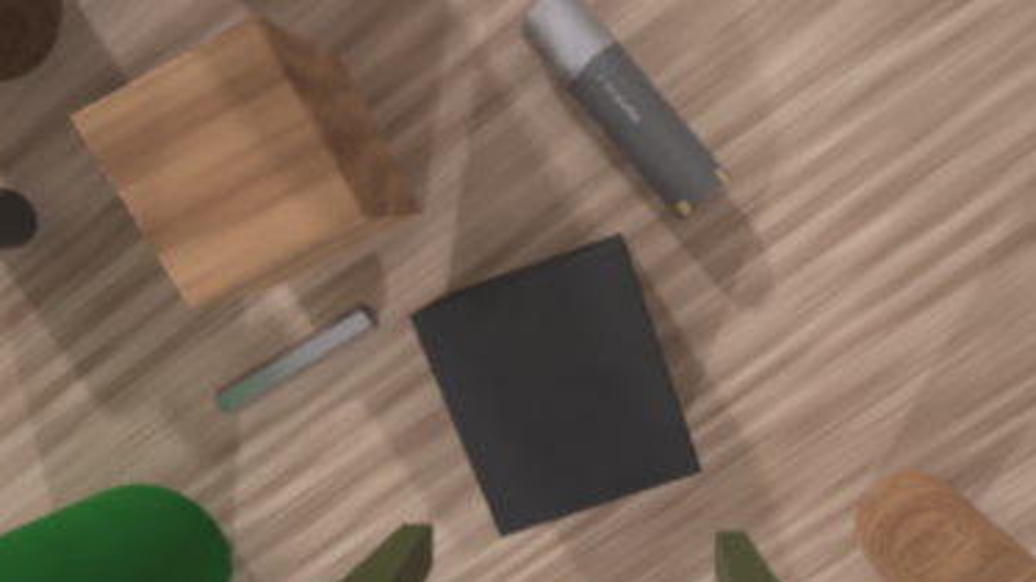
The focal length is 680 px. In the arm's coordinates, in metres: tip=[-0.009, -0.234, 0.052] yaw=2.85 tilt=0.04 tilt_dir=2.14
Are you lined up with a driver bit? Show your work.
Driver bit: pixel (297, 358)
Where the gripper would land: (578, 498)
Gap right in the picture ≈ -0.082 m
Gap up in the picture ≈ 0.027 m
Picture right, in the arm's axes = (cos(yaw), sin(yaw)) = (cos(2.85), sin(2.85)) = (-0.958, 0.287)
Picture up, in the arm's axes = (-sin(yaw), cos(yaw)) = (-0.287, -0.958)
Move = gap right * picture right + gap up * picture up = -0.082 * (-0.958, 0.287) + 0.027 * (-0.287, -0.958) = (0.071, -0.049) m
Target = tip + move = (-0.009, -0.234) + (0.071, -0.049) = (0.062, -0.283) m
Length of the move = sqrt(0.071^2 + (-0.049)^2) = 0.086 m
Lined up (within 0.02 m)? 0.086 >= 0.02, so no
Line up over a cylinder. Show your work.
Cylinder: pixel (962, 577)
Where the gripper would land: (578, 498)
Gap right in the picture ≈ 0.094 m
Gap up in the picture ≈ -0.013 m
Picture right, in the arm's axes = (cos(yaw), sin(yaw)) = (cos(2.85), sin(2.85)) = (-0.958, 0.287)
Picture up, in the arm's axes = (-sin(yaw), cos(yaw)) = (-0.287, -0.958)
Move = gap right * picture right + gap up * picture up = 0.094 * (-0.958, 0.287) + (-0.013) * (-0.287, -0.958) = (-0.086, 0.039) m
Target = tip + move = (-0.009, -0.234) + (-0.086, 0.039) = (-0.095, -0.195) m
Length of the move = sqrt((-0.086)^2 + 0.039^2) = 0.094 m
Already lined up (within 0.02 m)? 0.094 >= 0.02, so no
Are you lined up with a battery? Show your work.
Battery: pixel (621, 101)
Where the gripper would land: (578, 498)
Gap right in the picture ≈ 0.009 m
Gap up in the picture ≈ 0.099 m
Picture right, in the arm's axes = (cos(yaw), sin(yaw)) = (cos(2.85), sin(2.85)) = (-0.958, 0.287)
Picture up, in the arm's axes = (-sin(yaw), cos(yaw)) = (-0.287, -0.958)
Move = gap right * picture right + gap up * picture up = 0.009 * (-0.958, 0.287) + 0.099 * (-0.287, -0.958) = (-0.037, -0.092) m
Target = tip + move = (-0.009, -0.234) + (-0.037, -0.092) = (-0.046, -0.326) m
Length of the move = sqrt((-0.037)^2 + (-0.092)^2) = 0.099 m
Lined up (within 0.02 m)? 0.099 >= 0.02, so no
